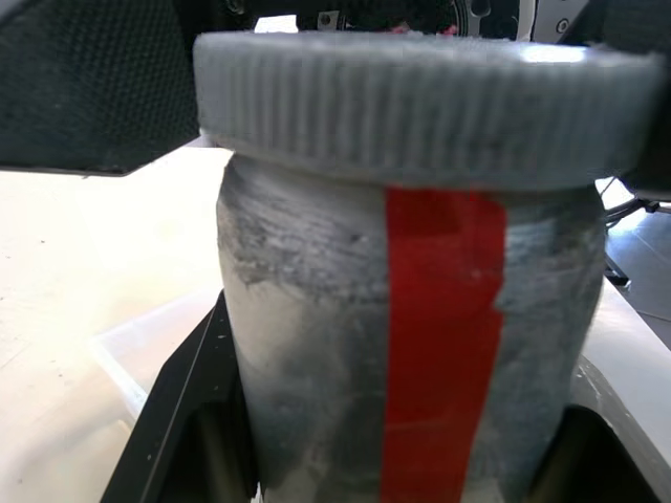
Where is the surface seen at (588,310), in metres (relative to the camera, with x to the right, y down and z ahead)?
(0.039, 0.009, 0.062)

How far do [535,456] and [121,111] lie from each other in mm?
82

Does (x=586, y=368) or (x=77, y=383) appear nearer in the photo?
(x=586, y=368)

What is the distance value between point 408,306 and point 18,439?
0.211 metres

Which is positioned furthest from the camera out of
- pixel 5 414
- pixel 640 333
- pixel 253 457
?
pixel 640 333

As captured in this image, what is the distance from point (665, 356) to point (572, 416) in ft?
0.800

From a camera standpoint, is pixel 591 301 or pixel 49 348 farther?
pixel 49 348

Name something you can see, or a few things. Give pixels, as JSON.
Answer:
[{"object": "jar", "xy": [409, 347]}]

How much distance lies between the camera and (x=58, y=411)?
195mm

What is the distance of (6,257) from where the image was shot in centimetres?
31.7

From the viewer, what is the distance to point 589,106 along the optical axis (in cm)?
4.8

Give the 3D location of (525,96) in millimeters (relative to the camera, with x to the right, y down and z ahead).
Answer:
(22, -18, 47)

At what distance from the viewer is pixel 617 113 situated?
49 mm

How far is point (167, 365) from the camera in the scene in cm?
6.6

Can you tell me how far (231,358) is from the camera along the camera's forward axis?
0.065 meters

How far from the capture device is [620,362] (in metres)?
0.237

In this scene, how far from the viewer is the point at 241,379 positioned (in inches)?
2.50
